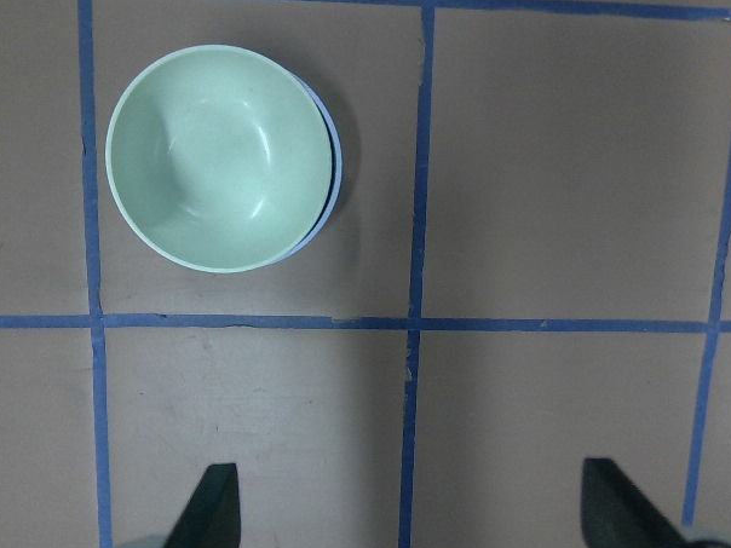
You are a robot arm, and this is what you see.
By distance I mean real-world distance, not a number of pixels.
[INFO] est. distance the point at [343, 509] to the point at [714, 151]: 40.5 centimetres
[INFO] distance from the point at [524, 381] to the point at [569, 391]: 3.8 centimetres
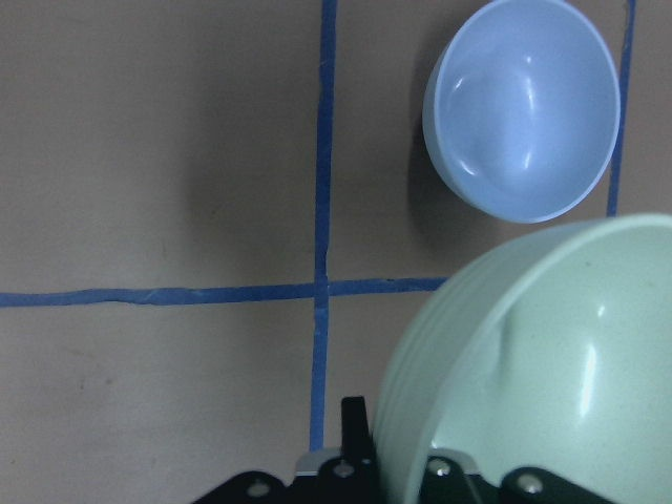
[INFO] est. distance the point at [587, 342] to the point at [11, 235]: 28.9 centimetres
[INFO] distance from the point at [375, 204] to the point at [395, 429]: 23.6 centimetres
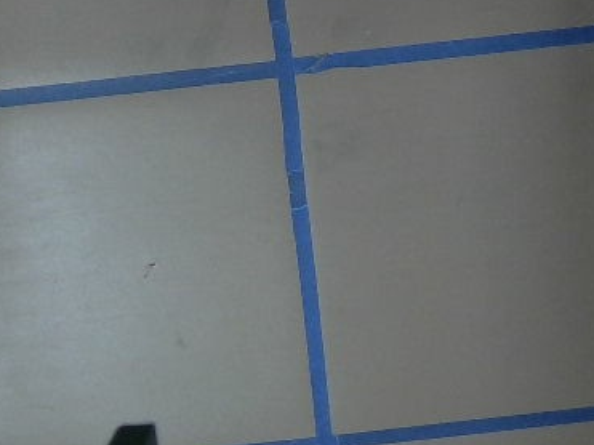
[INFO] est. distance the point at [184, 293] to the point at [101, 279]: 5.1 centimetres
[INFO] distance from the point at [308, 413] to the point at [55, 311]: 17.1 centimetres
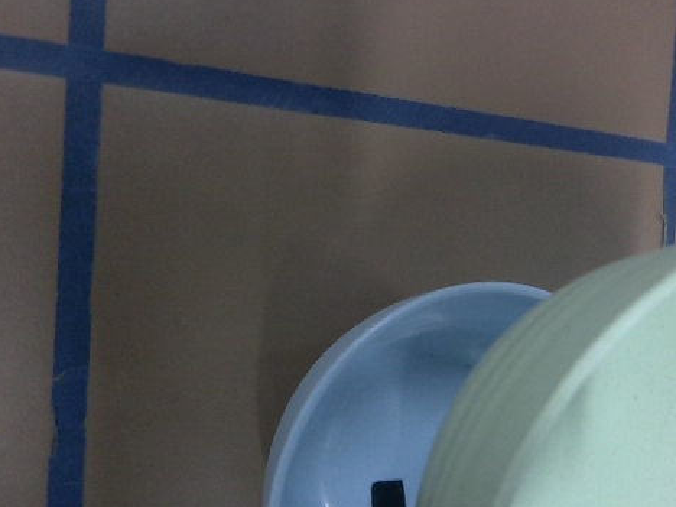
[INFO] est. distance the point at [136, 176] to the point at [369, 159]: 7.9 centimetres
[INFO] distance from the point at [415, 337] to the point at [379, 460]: 4.8 centimetres
